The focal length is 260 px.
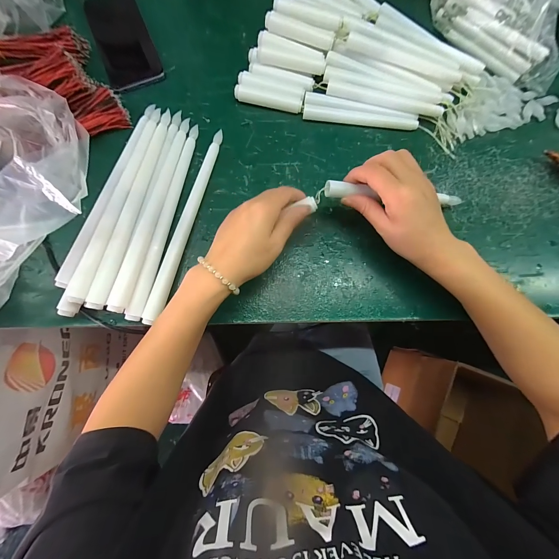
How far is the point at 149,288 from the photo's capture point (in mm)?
301

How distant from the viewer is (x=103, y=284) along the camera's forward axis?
0.28m

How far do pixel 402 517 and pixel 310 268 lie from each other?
23.4 cm

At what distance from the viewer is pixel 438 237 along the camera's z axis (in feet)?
0.83

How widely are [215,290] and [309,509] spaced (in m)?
0.19

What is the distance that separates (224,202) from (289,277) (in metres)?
0.13

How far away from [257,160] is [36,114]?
0.725ft

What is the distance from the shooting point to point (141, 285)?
0.975 ft

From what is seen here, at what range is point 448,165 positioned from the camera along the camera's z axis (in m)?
0.34

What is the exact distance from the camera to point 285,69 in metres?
0.34

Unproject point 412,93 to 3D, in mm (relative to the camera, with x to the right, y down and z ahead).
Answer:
(169, -236, 336)

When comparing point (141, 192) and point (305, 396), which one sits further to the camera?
point (305, 396)

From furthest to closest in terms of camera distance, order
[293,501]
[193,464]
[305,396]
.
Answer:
[305,396] → [193,464] → [293,501]

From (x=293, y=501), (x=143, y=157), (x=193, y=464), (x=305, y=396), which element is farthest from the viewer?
(x=305, y=396)

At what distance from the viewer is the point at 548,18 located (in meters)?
0.32

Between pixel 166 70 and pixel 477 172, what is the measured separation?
17.20 inches

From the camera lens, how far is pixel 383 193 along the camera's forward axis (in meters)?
0.25

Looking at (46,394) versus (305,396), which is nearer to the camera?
(305,396)

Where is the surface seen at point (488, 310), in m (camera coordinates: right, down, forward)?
(0.206, 0.030, 0.261)

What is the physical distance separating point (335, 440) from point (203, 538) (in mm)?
167

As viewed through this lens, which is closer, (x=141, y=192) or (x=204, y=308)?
(x=204, y=308)

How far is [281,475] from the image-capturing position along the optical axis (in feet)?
0.79

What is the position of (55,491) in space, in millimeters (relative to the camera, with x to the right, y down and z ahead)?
(-167, 158, 196)
